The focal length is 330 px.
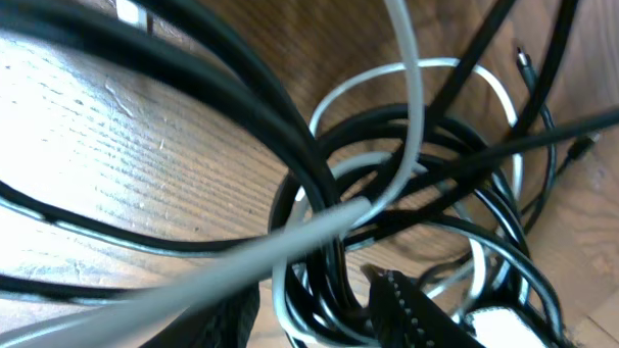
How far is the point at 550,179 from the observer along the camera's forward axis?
0.260 m

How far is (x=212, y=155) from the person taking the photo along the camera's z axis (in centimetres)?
14.2

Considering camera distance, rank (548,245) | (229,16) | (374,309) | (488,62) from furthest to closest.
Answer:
(548,245), (488,62), (229,16), (374,309)

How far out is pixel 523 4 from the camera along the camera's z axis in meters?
0.161

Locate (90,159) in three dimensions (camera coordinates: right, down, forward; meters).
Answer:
(-0.081, -0.005, 0.124)

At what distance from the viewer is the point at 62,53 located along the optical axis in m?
0.103

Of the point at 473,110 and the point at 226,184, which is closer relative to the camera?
the point at 226,184

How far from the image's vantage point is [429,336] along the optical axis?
0.203 feet

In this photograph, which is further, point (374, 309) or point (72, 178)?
point (72, 178)

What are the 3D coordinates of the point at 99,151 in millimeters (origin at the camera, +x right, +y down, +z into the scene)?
(-78, -8, 123)

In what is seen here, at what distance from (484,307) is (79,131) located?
14.9 cm

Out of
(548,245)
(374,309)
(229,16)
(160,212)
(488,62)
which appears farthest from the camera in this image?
(548,245)

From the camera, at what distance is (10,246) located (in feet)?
0.426

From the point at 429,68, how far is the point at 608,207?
1.150 ft

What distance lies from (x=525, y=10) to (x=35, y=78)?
0.211 metres

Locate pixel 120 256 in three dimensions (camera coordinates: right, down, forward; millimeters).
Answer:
(-86, 38, 151)

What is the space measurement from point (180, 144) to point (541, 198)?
28.7 centimetres

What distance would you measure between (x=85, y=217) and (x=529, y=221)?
1.081 ft

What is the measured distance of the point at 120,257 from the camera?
0.151 meters

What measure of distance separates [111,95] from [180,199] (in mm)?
52

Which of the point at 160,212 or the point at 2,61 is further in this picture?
the point at 160,212

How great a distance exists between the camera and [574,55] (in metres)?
0.198

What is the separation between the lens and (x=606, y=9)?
0.186m
